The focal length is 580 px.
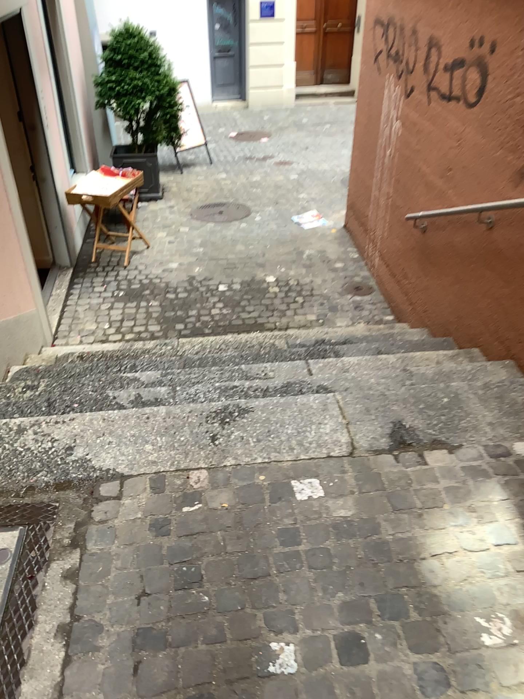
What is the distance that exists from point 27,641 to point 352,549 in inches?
38.9

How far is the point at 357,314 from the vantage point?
4.80 meters

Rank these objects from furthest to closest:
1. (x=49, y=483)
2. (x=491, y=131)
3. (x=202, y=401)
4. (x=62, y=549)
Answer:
(x=491, y=131) → (x=202, y=401) → (x=49, y=483) → (x=62, y=549)

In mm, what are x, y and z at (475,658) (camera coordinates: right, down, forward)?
(575, 849, 1559)

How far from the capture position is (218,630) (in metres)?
1.62

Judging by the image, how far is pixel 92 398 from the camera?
2.89 m

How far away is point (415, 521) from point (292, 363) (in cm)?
150

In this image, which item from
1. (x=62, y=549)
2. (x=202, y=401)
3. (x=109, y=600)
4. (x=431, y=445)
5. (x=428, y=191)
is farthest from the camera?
(x=428, y=191)

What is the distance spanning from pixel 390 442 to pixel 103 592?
1187 millimetres

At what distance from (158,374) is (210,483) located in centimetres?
130

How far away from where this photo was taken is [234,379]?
299 centimetres

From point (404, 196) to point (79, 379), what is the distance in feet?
9.03

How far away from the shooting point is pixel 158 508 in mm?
2018

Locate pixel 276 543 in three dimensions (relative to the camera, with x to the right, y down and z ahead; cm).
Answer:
(5, 65, 188)

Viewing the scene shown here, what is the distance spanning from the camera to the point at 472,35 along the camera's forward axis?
10.6 ft

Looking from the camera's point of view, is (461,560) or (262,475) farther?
(262,475)

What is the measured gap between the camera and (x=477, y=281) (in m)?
3.33

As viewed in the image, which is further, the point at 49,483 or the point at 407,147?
the point at 407,147

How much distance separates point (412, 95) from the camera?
4.09 m

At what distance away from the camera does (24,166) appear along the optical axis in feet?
13.9

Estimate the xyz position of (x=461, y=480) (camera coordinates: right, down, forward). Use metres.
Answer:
(0.73, 0.50, 2.11)

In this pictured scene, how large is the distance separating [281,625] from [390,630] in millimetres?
305

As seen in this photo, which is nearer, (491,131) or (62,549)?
(62,549)
